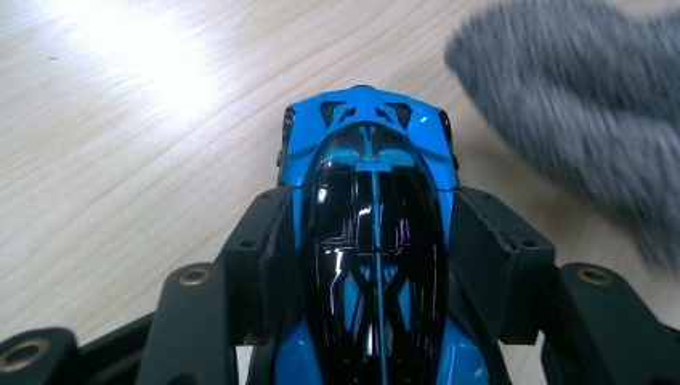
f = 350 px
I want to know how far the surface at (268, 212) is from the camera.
Roughly 82 millimeters
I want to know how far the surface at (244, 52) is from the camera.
Roughly 196 millimeters
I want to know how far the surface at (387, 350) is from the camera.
Roughly 73 millimeters
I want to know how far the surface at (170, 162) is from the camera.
Roughly 152 millimeters
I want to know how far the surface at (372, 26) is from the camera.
Roughly 216 millimeters
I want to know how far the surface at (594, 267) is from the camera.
Roughly 65 millimeters
